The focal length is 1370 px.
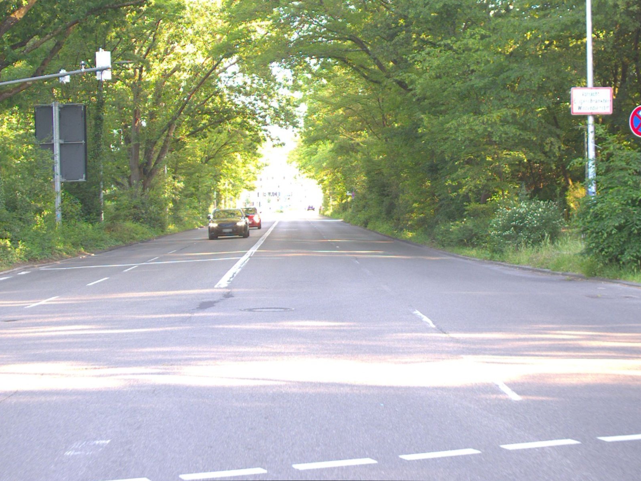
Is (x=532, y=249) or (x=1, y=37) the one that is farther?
(x=1, y=37)

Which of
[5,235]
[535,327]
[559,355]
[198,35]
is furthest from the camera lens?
[198,35]

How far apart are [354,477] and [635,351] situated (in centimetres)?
730

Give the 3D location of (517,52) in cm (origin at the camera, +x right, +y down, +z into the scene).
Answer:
(629, -597, 4389)

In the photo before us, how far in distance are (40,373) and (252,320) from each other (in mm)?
5072

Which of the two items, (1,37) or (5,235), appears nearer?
(5,235)

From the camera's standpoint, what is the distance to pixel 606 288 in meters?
24.5

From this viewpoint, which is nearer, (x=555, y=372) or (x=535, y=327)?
(x=555, y=372)

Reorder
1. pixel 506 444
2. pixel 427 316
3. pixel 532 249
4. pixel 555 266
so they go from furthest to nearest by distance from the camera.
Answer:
pixel 532 249
pixel 555 266
pixel 427 316
pixel 506 444

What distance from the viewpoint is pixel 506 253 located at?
36601 mm

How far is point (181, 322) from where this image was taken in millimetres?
18070

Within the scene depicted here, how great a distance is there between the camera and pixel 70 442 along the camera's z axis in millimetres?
9257

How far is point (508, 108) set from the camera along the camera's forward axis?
41129mm

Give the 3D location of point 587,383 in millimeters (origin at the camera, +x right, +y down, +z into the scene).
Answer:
(2325, 1234, 11978)

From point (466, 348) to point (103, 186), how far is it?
47528 mm

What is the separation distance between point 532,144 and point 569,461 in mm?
33870

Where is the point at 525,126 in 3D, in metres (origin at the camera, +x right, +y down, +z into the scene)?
(5.97, -3.31, 40.06)

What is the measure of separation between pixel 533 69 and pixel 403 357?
29068mm

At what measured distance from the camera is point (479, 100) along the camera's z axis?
4298 centimetres

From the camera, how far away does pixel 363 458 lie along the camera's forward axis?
28.1ft

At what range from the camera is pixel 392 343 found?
15102 mm

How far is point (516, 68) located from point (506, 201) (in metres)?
4.06

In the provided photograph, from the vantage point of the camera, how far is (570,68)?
42.0 metres
